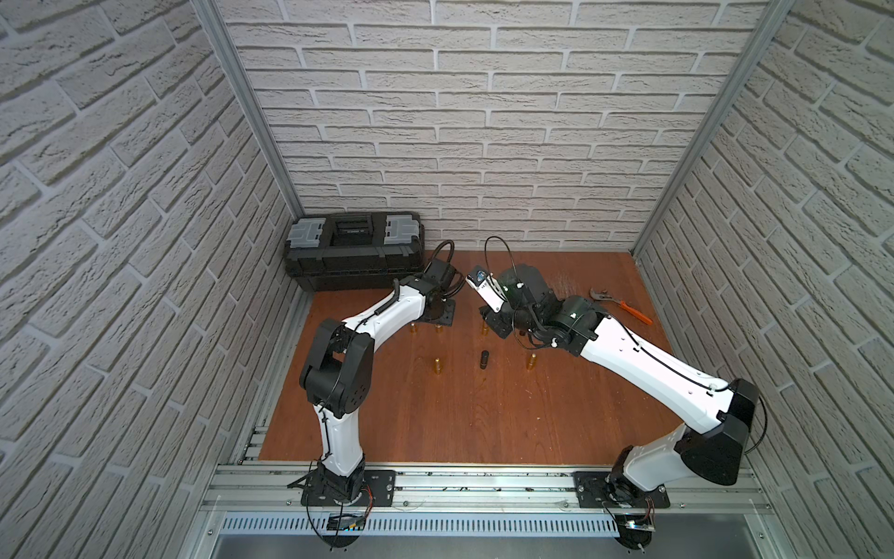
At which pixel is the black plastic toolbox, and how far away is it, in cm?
(357, 249), 98.3 cm
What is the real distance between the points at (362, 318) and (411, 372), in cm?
42.7
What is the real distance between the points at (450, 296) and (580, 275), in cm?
55.8
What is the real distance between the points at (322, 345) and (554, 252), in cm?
93.7
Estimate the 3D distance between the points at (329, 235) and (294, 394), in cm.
45.7
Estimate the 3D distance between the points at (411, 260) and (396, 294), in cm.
39.5
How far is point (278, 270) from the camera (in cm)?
102.7
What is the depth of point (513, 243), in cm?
125.8
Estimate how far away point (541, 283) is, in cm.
54.0
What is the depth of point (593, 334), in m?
0.483
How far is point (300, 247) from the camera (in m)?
0.987
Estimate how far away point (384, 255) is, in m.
0.986
